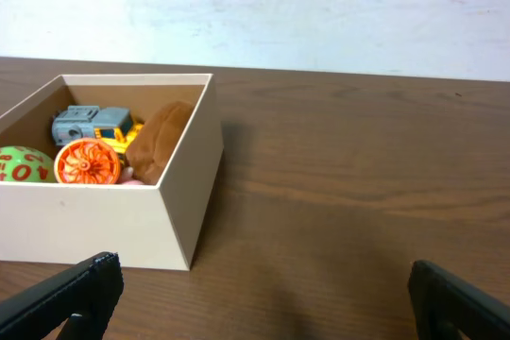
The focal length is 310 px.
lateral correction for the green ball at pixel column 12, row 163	Left.
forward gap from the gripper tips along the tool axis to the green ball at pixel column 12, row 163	14.6 cm.
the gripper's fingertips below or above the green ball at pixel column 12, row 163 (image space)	Below.
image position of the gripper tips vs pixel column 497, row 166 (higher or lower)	Lower.
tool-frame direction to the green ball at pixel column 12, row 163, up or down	Down.
